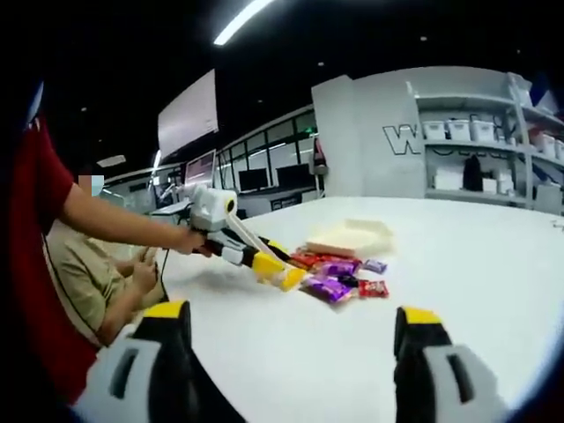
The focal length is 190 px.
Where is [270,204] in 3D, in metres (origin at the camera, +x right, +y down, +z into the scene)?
(-0.259, -0.206, 2.299)

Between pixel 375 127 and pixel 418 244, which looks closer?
pixel 418 244

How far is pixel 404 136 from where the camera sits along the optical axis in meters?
2.035

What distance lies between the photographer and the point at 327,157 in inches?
105.52

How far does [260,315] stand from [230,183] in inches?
196.50

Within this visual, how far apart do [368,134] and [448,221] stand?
2361 mm

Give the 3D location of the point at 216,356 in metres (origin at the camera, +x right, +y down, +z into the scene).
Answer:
(-0.081, 0.147, 0.150)

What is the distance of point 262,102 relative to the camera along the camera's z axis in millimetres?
3089

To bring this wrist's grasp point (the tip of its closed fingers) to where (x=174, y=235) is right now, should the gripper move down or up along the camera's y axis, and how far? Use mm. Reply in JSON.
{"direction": "up", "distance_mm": 30}

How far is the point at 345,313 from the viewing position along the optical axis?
8.05 inches

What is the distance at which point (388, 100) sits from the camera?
1.990 meters

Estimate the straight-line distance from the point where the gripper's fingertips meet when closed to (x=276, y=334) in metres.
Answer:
0.099

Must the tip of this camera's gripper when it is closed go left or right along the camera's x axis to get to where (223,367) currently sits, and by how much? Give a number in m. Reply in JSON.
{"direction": "left", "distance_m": 0.080}

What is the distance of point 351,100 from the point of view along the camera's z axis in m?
2.216

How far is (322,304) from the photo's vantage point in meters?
0.231

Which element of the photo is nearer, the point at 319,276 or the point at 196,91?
the point at 319,276

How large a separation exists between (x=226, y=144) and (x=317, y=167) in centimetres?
336.3

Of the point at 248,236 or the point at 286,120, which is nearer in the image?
the point at 248,236

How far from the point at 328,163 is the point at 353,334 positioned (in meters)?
2.777

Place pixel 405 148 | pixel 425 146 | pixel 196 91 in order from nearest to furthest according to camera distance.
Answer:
pixel 196 91 → pixel 425 146 → pixel 405 148

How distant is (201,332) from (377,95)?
3.091m

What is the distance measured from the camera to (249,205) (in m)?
2.514

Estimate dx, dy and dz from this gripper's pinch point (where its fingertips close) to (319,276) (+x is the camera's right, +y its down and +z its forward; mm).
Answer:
(32, 28, 143)

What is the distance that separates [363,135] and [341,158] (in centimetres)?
50.6

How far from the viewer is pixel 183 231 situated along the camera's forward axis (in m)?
0.289

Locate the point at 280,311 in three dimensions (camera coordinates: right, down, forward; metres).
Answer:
(-0.014, 0.121, 0.227)

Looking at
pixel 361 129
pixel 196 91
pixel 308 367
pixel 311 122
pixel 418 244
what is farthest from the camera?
pixel 311 122
